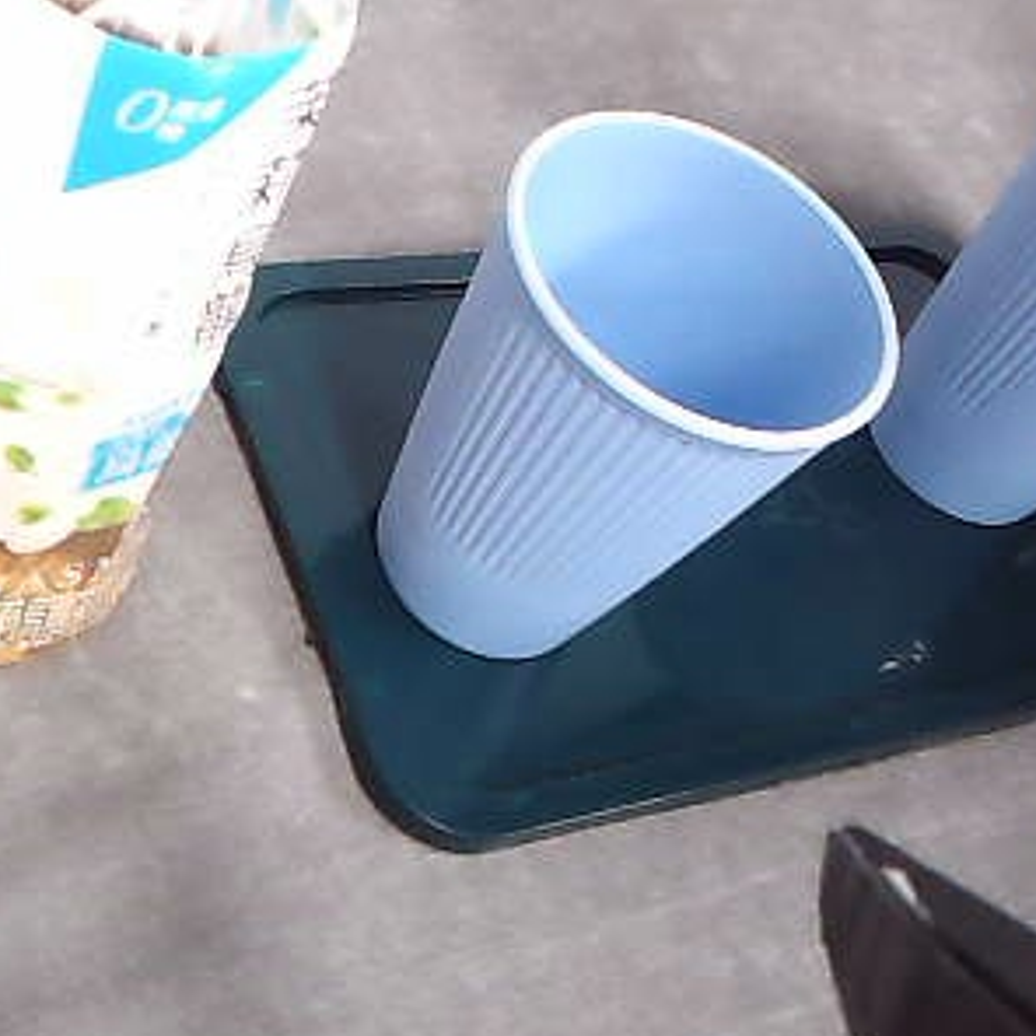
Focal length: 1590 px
greater camera distance (the dark tray, the blue cup @ (677,327)):
the dark tray
Euclidean distance the bottle @ (131,8) to the blue cup @ (677,327):
18.2 cm
the bottle @ (131,8) observed depth:
20.2 cm
